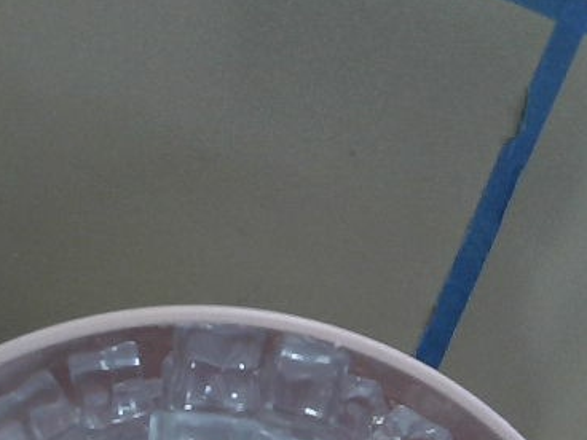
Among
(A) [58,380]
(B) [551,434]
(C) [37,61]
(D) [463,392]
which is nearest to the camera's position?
(D) [463,392]

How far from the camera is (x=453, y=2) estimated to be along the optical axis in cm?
24.9

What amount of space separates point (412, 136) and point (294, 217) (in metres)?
0.05

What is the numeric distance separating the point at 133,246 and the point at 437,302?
106 millimetres

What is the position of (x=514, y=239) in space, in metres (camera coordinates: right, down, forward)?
(0.075, 0.007, 0.257)

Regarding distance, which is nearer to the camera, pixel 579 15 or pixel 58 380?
pixel 58 380

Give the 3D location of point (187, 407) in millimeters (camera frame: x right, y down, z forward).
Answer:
(-28, 49, 191)

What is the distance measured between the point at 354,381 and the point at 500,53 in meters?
0.12

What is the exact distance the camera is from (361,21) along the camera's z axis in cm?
24.7

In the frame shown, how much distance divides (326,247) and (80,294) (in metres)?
0.09

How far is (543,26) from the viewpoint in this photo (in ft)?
0.83

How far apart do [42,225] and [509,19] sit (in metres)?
0.17

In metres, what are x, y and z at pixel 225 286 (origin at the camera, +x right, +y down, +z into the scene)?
(-0.023, 0.023, 0.250)

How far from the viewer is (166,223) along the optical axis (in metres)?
0.25

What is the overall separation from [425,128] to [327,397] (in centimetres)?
10.1

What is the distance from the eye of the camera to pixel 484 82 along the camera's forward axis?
0.25m

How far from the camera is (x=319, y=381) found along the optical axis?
0.20 m

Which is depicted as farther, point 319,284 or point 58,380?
point 319,284

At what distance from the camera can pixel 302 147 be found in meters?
0.25

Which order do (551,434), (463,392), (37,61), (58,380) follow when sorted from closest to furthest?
(463,392)
(58,380)
(37,61)
(551,434)

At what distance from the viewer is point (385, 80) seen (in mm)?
249

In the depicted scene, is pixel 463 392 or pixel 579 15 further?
pixel 579 15

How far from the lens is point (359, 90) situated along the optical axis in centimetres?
24.8
